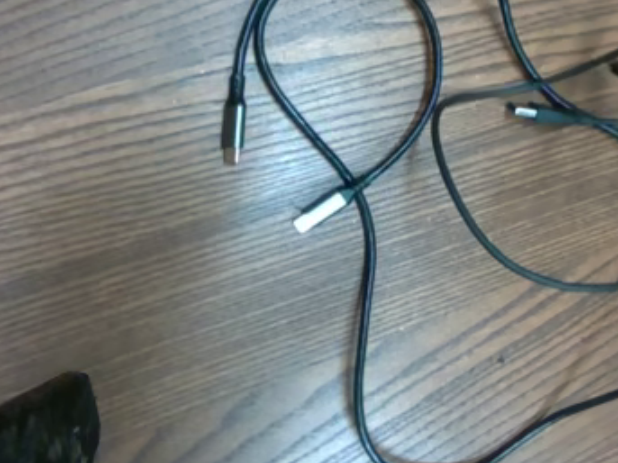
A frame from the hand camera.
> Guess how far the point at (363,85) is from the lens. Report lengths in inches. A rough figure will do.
Approximately 12 inches.
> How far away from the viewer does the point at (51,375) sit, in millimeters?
Depth: 295 millimeters.
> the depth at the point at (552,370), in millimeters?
Estimated at 333 millimeters.
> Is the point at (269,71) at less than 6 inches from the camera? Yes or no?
No.
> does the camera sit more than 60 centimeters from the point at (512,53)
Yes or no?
No.
